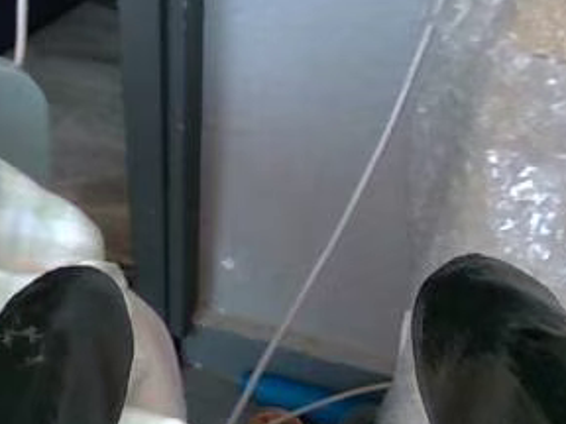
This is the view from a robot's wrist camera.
Is the gap between the camera and the spot at (154, 195) smaller than 90 inches? Return a boolean.
True
Tell me the distance from the camera to the spot at (213, 313). Give it in inches. A rough figure will do.
40
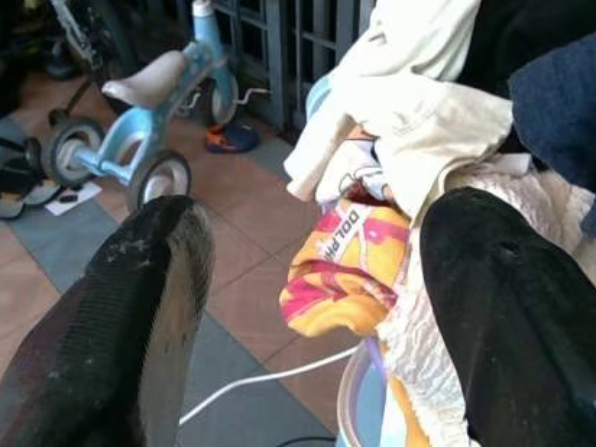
Is the gap between the camera and the spot at (550, 119) smaller than 3.8 inches? Return a boolean.
False
Tell me the distance from the camera to the spot at (84, 7). Give it in inches. A rough figure will do.
59
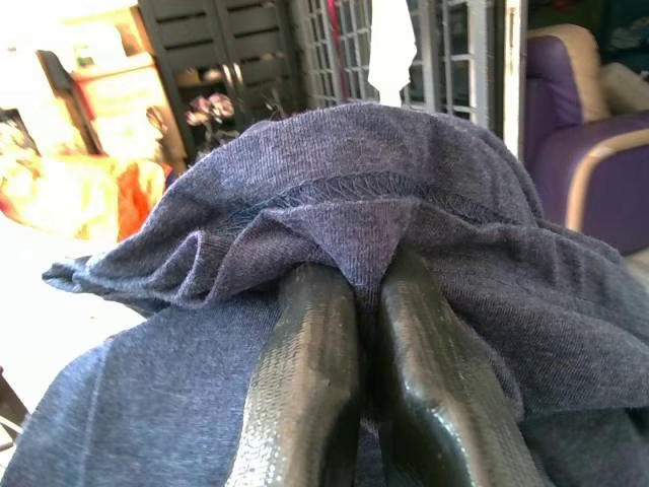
Is the gap between the camera and the spot at (391, 211) smaller than 1 inch? Return a boolean.
False
Tell me the distance from the camera to the spot at (453, 213). Give it in inches. A rough figure will do.
4
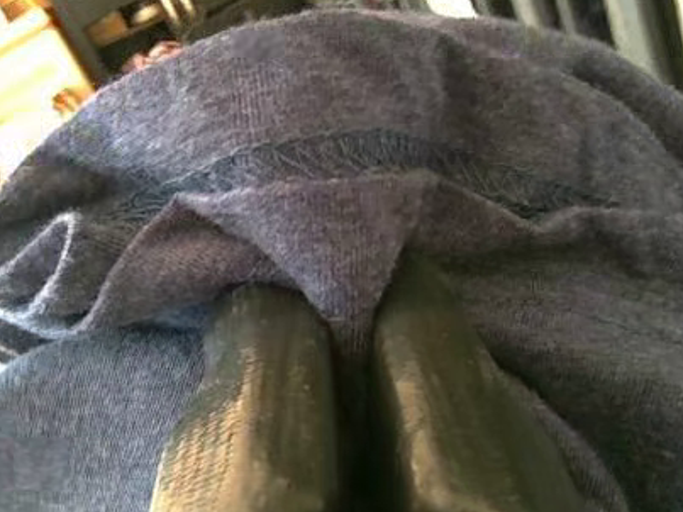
Is the gap between the camera and the spot at (477, 119) smaller than 10 inches? Return a boolean.
True
Tell me the distance from the camera to the spot at (604, 199). Give it in inches. A rough figure will do.
4
